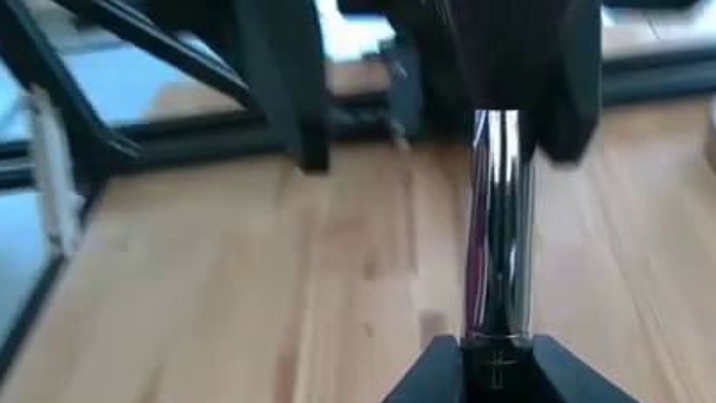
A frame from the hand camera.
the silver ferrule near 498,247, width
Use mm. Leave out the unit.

10

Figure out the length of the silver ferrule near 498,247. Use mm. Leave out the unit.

40

